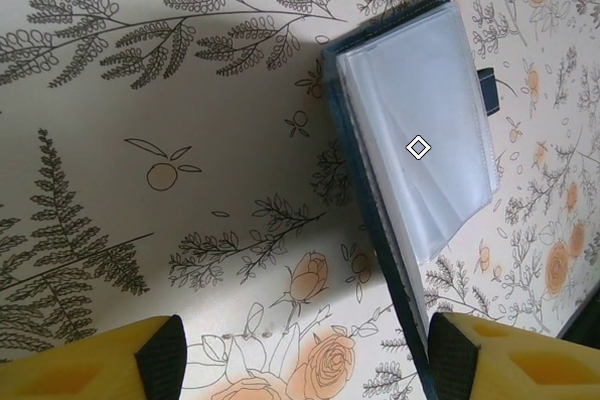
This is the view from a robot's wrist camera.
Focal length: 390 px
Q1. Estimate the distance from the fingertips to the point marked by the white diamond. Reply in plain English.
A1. Distance from the fingertips to the point marked by the white diamond: 9.8 cm.

